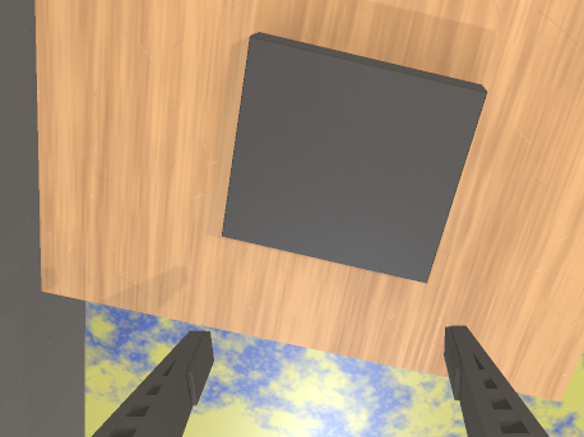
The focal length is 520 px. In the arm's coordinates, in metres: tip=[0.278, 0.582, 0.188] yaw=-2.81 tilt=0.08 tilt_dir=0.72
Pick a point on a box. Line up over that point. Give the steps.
Box: pixel (347, 156)
Spot straight below the gripper: (363, 154)
Gap right in the picture ~ -0.009 m
Gap up in the picture ~ -0.001 m
Picture right, in the arm's axes = (cos(yaw), sin(yaw)) = (cos(-2.81), sin(-2.81)) = (-0.946, -0.326)
Picture up, in the arm's axes = (-sin(yaw), cos(yaw)) = (0.326, -0.946)
Move = gap right * picture right + gap up * picture up = -0.009 * (-0.946, -0.326) + (-0.001) * (0.326, -0.946) = (0.008, 0.004) m
Target = tip + move = (0.278, 0.582) + (0.008, 0.004) = (0.286, 0.586) m
Length of the move = sqrt(0.008**2 + 0.004**2) = 0.009 m
Lined up already (within 0.02 m)? 0.009 < 0.02, so yes
